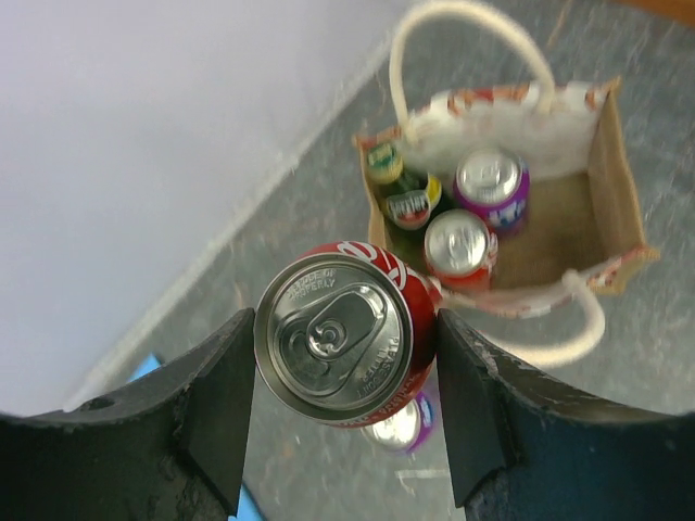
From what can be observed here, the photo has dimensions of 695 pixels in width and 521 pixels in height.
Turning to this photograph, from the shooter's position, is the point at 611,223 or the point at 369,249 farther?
the point at 611,223

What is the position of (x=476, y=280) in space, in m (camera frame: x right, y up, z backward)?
(0.104, -0.018, -0.360)

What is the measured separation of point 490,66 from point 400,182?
0.265 metres

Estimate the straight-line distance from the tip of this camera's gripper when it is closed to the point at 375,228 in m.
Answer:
0.219

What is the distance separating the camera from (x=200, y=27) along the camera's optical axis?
1.280 ft

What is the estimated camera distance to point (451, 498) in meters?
0.422

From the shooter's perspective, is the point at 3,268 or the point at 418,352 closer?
the point at 418,352

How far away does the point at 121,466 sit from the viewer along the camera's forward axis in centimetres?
5.6

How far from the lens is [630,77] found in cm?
44.4

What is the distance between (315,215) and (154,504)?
0.495 metres

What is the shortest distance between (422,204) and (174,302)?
0.412m

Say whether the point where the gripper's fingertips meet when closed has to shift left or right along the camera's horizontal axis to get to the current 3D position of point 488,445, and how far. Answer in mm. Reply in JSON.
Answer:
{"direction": "right", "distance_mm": 28}

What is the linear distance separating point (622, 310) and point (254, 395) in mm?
399

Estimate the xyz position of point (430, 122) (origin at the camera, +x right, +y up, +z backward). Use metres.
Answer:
(0.068, 0.122, -0.375)

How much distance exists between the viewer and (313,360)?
13.6 cm

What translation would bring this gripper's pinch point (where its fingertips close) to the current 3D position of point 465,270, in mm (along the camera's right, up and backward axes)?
(94, 10, -202)

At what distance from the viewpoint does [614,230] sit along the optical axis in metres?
0.322

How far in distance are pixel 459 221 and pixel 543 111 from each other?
0.358 ft

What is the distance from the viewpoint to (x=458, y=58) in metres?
0.525

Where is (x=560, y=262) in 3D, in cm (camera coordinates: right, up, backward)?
(21.0, -0.2, -42.8)

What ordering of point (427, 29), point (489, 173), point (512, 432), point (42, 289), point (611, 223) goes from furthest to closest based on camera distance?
point (427, 29)
point (42, 289)
point (489, 173)
point (611, 223)
point (512, 432)

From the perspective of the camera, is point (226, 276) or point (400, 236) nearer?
point (400, 236)

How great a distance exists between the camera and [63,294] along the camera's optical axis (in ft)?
1.606

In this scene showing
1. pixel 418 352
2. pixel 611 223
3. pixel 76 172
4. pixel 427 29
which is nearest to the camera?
pixel 418 352

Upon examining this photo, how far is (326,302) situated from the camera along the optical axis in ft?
0.451

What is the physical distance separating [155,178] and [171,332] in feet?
0.784

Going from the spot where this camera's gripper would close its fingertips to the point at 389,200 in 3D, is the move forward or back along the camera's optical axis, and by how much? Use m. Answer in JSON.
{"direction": "forward", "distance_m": 0.220}
